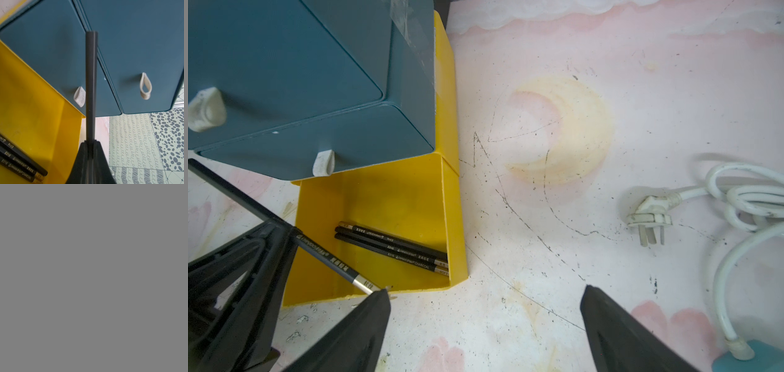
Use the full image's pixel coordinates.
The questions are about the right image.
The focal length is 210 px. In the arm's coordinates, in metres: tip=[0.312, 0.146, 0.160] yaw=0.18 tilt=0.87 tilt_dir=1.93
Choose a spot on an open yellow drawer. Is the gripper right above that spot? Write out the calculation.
Open yellow drawer: at (382, 199)
Where the gripper would land: (512, 284)
Offset right in the image ≈ -0.174 m
Offset up in the image ≈ 0.099 m
Image right, in the arm's axes = (cos(yaw), sin(yaw)) = (cos(0.18), sin(0.18)) = (0.984, 0.179)
Image up, in the arm's axes = (-sin(yaw), cos(yaw)) = (-0.179, 0.984)
Move = offset right * image right + offset up * image up = -0.174 * (0.984, 0.179) + 0.099 * (-0.179, 0.984) = (-0.189, 0.066) m
Goal = tip + move = (0.312, 0.146) + (-0.189, 0.066) = (0.123, 0.212) m
Length of the move = sqrt((-0.189)^2 + 0.066^2) = 0.200 m
Lined up (within 0.02 m)? 0.200 >= 0.02, so no
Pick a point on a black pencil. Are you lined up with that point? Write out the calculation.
Black pencil: at (326, 254)
Where the gripper would land: (512, 284)
Offset right in the image ≈ -0.120 m
Offset up in the image ≈ 0.022 m
Image right, in the arm's axes = (cos(yaw), sin(yaw)) = (cos(0.18), sin(0.18)) = (0.984, 0.179)
Image up, in the arm's axes = (-sin(yaw), cos(yaw)) = (-0.179, 0.984)
Move = offset right * image right + offset up * image up = -0.120 * (0.984, 0.179) + 0.022 * (-0.179, 0.984) = (-0.122, 0.000) m
Goal = tip + move = (0.312, 0.146) + (-0.122, 0.000) = (0.190, 0.146) m
Length of the move = sqrt((-0.122)^2 + 0.000^2) = 0.122 m
Lined up (within 0.02 m)? 0.122 >= 0.02, so no
